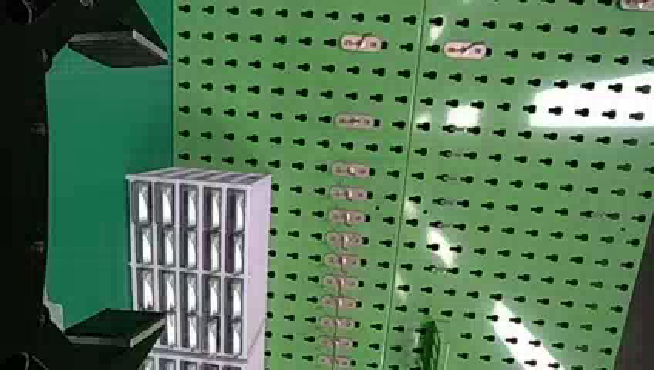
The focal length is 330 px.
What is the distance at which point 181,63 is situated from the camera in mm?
681

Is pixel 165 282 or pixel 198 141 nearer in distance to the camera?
pixel 165 282

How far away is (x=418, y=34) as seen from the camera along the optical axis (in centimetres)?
63.5

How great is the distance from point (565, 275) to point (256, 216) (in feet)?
2.13

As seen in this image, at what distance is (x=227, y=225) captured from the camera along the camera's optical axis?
1.882 feet

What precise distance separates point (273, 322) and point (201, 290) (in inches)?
9.43

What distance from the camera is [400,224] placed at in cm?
70.3

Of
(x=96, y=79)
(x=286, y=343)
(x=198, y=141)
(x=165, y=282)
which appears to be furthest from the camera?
(x=286, y=343)

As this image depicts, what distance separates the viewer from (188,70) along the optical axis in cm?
68.1

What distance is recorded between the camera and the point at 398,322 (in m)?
0.74

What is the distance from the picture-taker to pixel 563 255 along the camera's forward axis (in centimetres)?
68.7

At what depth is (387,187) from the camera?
2.266 ft

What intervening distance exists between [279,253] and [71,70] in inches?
19.09

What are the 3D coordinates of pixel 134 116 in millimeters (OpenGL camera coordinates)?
(-336, 125, -581)

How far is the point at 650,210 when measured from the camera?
0.66m

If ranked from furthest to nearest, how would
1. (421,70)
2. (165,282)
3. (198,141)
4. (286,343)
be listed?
(286,343), (198,141), (421,70), (165,282)

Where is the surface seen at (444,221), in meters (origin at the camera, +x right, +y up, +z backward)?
(0.248, -0.071, -0.693)

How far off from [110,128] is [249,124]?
9.84 inches

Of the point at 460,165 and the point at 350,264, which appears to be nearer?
the point at 460,165

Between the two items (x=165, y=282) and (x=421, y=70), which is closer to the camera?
(x=165, y=282)

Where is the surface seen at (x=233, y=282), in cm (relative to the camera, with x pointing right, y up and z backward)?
(-16.3, -16.9, -58.7)

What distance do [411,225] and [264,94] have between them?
0.41 metres

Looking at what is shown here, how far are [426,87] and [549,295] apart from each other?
1.686 feet
